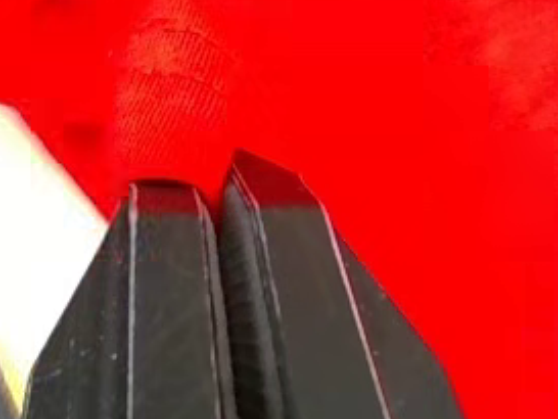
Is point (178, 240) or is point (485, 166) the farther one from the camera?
Point (485, 166)

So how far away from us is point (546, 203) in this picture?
5.5in

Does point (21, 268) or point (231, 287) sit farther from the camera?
Point (21, 268)

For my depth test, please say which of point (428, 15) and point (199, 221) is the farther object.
Point (428, 15)

